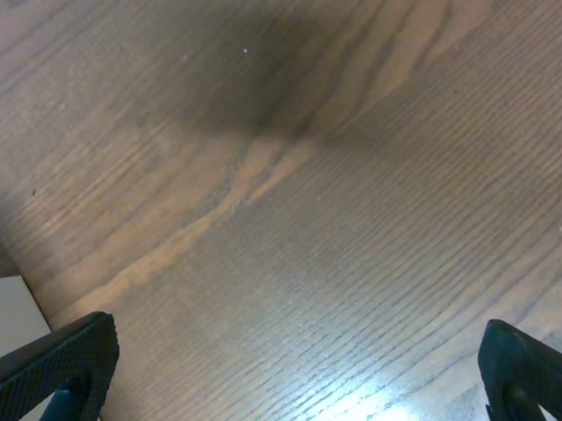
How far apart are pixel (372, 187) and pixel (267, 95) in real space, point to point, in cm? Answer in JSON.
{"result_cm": 9.8}

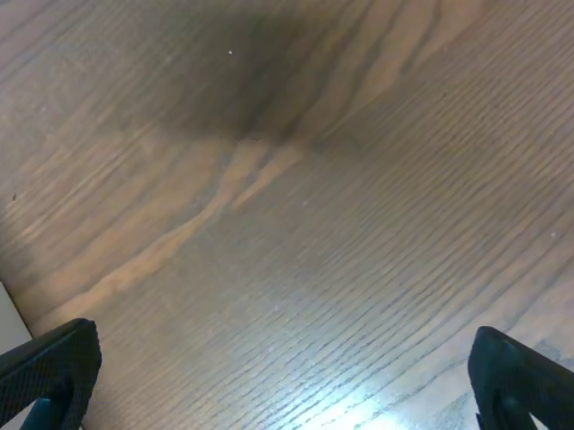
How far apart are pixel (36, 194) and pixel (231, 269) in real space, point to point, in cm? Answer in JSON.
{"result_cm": 16.1}

